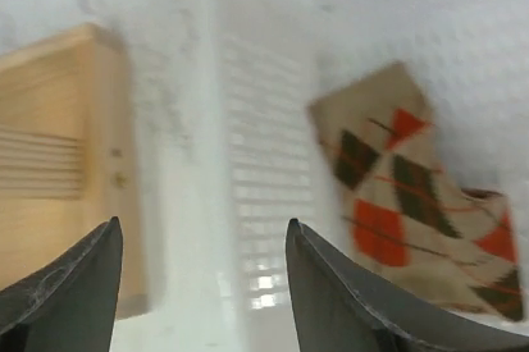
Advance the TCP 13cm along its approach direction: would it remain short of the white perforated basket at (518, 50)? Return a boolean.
true
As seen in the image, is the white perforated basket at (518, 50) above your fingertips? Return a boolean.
true
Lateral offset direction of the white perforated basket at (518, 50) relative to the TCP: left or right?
right
